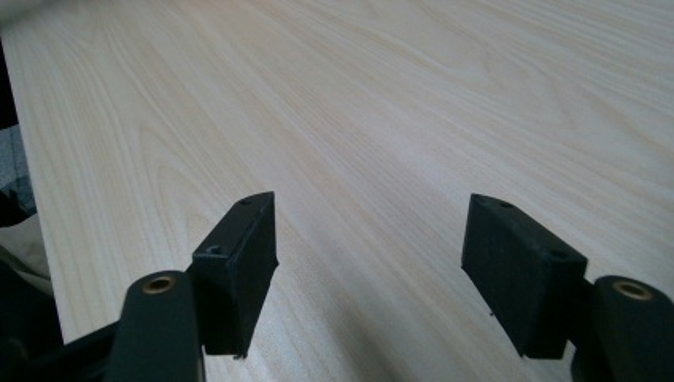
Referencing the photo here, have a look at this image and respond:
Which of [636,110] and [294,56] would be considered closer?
[636,110]

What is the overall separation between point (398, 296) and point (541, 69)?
0.144m

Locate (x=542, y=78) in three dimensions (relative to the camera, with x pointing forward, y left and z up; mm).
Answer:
(178, -107, 58)

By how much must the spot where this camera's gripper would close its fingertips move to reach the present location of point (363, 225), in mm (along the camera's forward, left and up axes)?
(37, -3, -8)

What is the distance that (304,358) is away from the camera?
0.407 ft

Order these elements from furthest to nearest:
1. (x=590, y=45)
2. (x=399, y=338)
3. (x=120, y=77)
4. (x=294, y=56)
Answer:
(x=120, y=77) > (x=294, y=56) > (x=590, y=45) > (x=399, y=338)

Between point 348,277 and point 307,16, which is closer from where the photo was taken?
point 348,277

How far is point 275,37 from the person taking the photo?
0.242 m

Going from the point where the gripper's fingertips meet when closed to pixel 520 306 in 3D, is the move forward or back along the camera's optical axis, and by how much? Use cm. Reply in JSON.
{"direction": "back", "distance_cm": 3.8}

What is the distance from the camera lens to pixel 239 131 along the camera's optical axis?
7.70 inches

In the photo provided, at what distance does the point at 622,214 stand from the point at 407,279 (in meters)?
0.087

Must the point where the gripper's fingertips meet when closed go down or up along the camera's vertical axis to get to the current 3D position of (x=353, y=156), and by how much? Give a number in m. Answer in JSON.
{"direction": "up", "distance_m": 0.023}

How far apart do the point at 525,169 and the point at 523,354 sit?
9.9 centimetres

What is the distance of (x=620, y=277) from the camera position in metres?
0.066

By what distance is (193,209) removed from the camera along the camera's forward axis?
17.0cm

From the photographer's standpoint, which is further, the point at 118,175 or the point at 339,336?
the point at 118,175

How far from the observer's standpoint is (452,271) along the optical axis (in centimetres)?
13.2

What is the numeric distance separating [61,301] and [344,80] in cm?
17.9

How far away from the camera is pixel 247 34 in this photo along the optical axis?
0.250 metres

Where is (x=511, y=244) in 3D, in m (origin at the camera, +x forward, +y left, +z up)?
(0.077, -0.039, -0.012)

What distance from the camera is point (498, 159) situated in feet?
0.510

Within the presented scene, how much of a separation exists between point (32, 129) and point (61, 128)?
0.023 meters

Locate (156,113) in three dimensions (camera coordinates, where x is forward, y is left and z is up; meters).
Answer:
(0.217, 0.114, 0.049)

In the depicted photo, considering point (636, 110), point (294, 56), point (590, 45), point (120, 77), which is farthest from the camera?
point (120, 77)

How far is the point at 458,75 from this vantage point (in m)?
0.189

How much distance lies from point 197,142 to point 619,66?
22.6cm

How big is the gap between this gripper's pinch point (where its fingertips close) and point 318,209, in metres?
0.048
